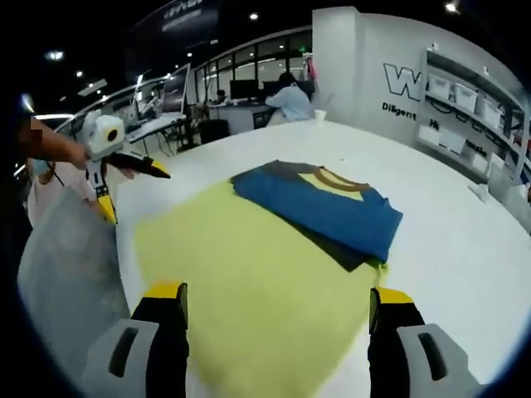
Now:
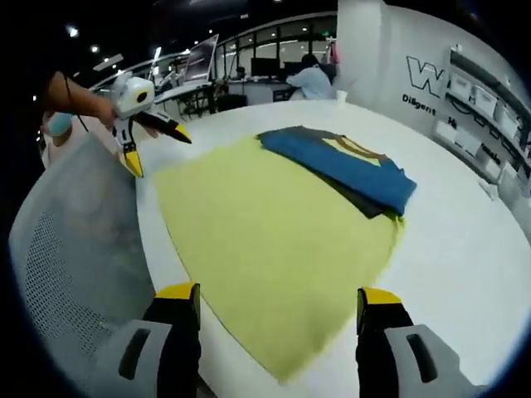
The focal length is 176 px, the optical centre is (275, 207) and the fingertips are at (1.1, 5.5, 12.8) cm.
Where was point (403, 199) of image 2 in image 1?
[387, 242]
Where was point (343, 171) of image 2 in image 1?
[320, 217]
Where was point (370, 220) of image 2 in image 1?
[350, 273]
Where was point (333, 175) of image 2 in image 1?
[309, 224]
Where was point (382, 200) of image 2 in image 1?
[363, 248]
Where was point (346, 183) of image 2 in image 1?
[323, 233]
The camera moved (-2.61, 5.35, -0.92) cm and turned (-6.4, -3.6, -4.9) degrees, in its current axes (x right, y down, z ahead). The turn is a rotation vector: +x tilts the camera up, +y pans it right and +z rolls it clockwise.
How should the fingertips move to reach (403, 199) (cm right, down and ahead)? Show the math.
Match in image 1: (387, 242)
Lens distortion: too large to triangulate
Depth: about 23.2 cm
Right of the camera: about 21.0 cm
Down from the camera: about -1.3 cm
From the fingertips = (right, down, depth) - fingertips = (21.0, -1.3, 23.2) - (1.1, 5.5, 12.8) = (19.9, -6.8, 10.4) cm
Between the fingers? no
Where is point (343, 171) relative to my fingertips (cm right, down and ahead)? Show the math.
Match in image 1: (320, 217)
Lens distortion: too large to triangulate
Depth: about 28.4 cm
Right of the camera: about 11.8 cm
Down from the camera: about -6.3 cm
From the fingertips = (right, down, depth) - fingertips = (11.8, -6.3, 28.4) - (1.1, 5.5, 12.8) = (10.7, -11.8, 15.6) cm
Between the fingers? no
